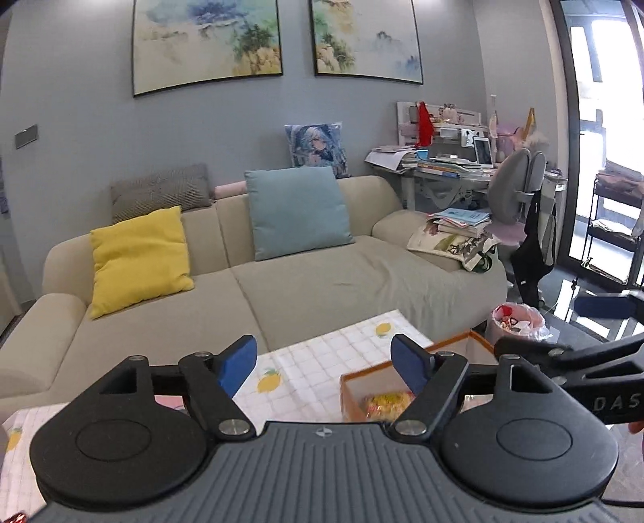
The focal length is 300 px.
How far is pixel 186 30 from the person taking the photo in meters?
1.017

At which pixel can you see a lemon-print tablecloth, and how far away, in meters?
(322,358), 0.701 meters

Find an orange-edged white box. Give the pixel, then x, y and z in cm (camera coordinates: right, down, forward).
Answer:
[463,342], at (28.9, 15.2, 56.1)

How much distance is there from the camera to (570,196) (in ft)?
5.284

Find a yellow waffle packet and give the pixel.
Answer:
[387,402]

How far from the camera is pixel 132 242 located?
3.397 feet

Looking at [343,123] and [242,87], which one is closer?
[242,87]

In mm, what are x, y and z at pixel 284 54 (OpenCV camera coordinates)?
(-214, -1157, 1309)

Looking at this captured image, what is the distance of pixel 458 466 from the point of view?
4.5 centimetres

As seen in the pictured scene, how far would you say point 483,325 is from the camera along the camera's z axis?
111.5cm

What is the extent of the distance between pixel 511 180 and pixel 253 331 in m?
1.248

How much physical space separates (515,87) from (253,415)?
2.621 m

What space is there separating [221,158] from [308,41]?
0.833 meters

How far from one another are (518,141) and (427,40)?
3.263ft

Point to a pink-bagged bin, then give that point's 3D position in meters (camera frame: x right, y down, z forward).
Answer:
(519,322), at (0.790, 0.215, 1.009)

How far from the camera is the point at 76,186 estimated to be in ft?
3.574

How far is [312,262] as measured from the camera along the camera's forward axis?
1.190 m

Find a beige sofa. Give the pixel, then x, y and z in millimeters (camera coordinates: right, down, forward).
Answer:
(302, 282), at (-76, 46, 1053)

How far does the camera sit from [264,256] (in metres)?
1.282

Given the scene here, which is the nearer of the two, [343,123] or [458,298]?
[458,298]

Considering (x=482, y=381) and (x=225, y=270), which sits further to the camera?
(x=225, y=270)

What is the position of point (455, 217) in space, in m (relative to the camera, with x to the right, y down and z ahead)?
(0.578, -0.230, 1.221)
